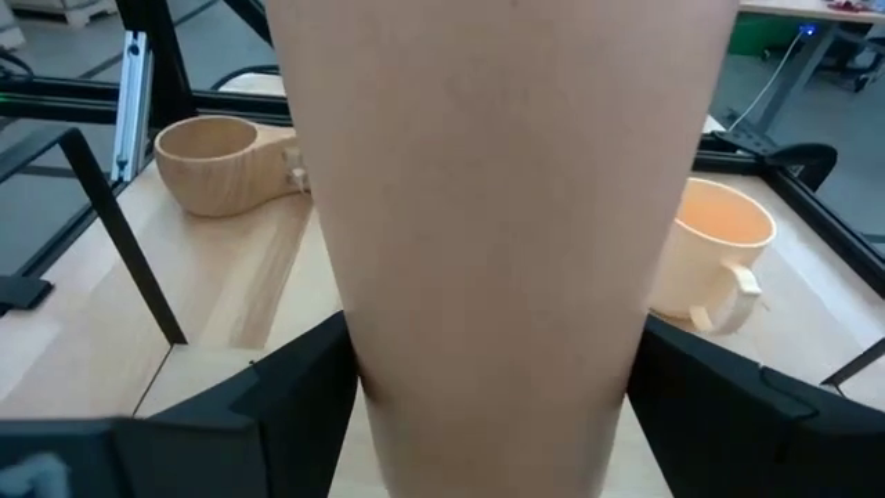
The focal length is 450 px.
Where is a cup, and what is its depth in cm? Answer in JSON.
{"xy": [708, 253], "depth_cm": 30.9}
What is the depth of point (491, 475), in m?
0.084
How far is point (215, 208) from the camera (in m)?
0.399
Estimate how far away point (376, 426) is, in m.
0.096
